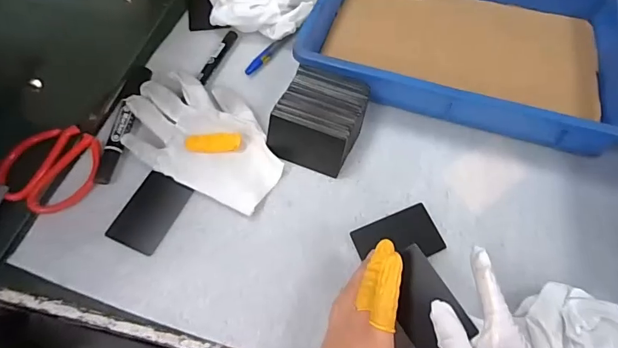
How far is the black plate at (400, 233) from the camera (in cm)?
42.9
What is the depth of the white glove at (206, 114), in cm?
46.9
